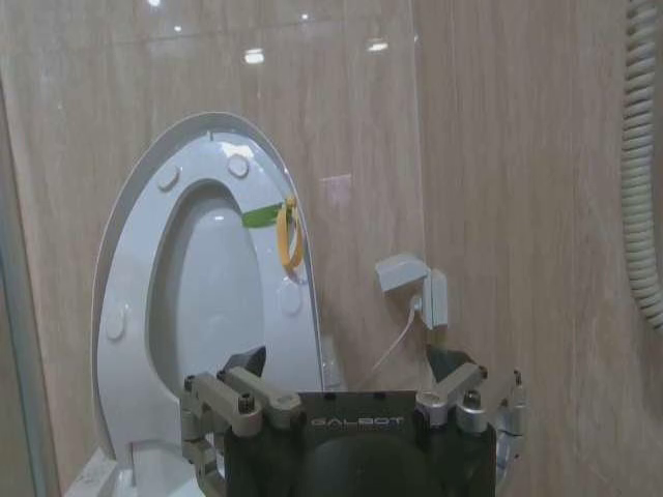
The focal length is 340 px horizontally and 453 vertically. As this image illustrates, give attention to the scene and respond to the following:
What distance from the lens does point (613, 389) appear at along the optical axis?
0.345 m

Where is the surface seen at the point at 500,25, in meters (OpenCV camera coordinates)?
(0.254, -0.259, 0.509)

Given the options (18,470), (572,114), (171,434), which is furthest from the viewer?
(18,470)

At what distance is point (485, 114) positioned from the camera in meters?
0.569

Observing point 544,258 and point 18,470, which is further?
point 18,470

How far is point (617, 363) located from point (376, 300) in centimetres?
62.3

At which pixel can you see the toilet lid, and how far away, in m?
(135,259), 0.589 m

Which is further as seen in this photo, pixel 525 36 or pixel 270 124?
pixel 270 124

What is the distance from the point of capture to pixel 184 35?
876 millimetres

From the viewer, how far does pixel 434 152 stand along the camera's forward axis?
0.811m

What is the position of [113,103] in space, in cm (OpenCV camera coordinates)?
(-58.3, -29.4, 88.0)

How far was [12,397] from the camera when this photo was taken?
86.9cm

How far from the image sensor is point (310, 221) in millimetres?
915

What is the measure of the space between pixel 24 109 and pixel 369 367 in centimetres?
105.4

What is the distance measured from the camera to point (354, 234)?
92.6 centimetres

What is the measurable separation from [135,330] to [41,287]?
1.862 ft

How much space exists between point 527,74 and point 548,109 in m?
0.060

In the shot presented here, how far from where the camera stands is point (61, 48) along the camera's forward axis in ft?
2.855
